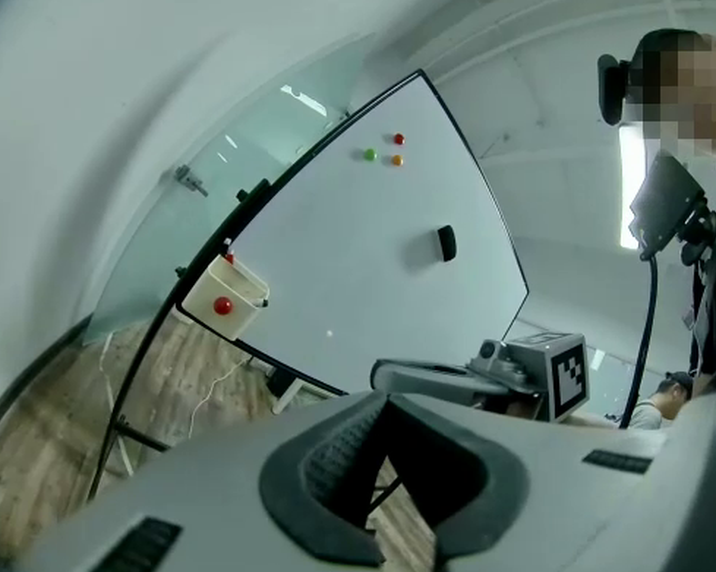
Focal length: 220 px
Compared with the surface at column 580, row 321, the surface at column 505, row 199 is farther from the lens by 0.62 meters.
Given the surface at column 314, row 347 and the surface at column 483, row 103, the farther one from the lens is the surface at column 483, row 103.
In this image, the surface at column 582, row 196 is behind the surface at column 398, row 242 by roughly 1.18 meters.
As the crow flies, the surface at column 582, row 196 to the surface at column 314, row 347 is 3.29 meters.
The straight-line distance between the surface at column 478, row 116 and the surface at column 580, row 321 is 3.06 meters.
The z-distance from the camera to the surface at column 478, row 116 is 2.00 meters.
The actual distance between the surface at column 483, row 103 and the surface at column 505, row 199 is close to 1.51 meters.
